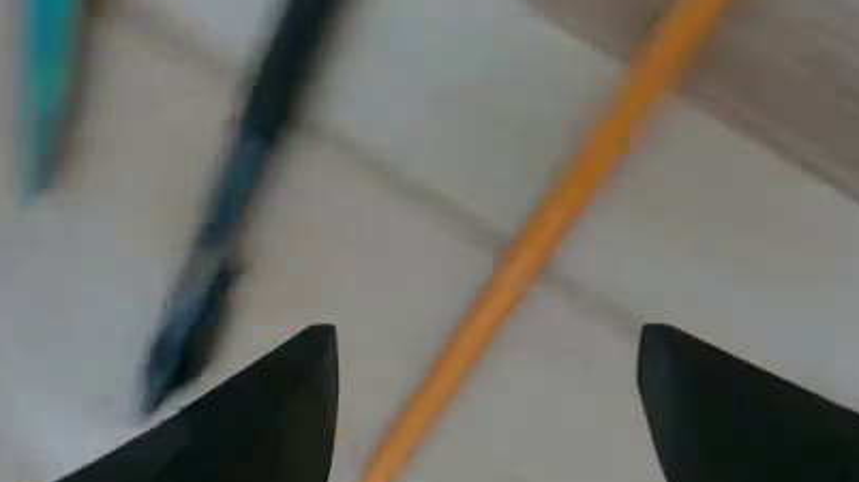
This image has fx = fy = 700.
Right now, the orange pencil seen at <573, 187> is 4 centimetres from the gripper tips.
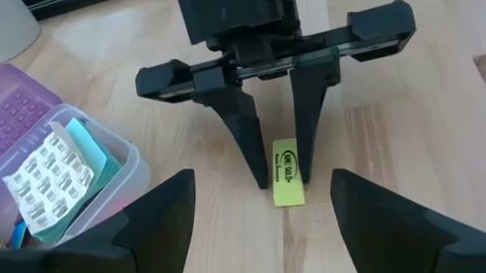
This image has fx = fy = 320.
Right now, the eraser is 12 centimetres from the gripper tips.
